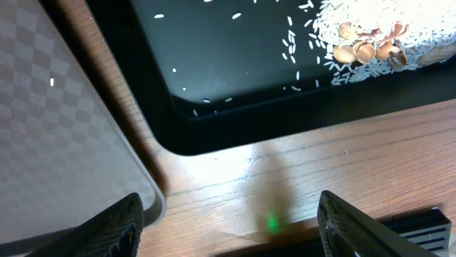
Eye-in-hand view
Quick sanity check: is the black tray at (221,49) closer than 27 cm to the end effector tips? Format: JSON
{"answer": true}
